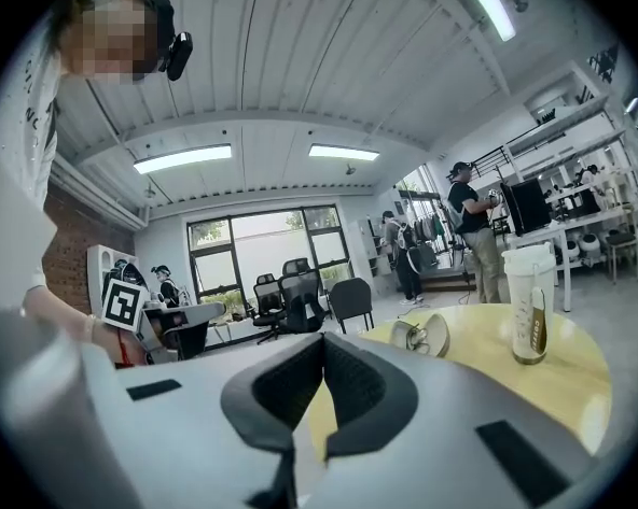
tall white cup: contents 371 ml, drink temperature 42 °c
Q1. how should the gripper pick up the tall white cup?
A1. grip its sides gently and keep it upright

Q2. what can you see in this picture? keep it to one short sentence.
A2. a yellow round table with a tall white cup and a small cup and saucer, some black chairs, big windows, shelves and a few people.

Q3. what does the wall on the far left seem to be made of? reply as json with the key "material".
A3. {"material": "brick"}

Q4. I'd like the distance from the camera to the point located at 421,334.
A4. 33 centimetres.

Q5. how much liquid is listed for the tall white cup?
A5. 371 ml

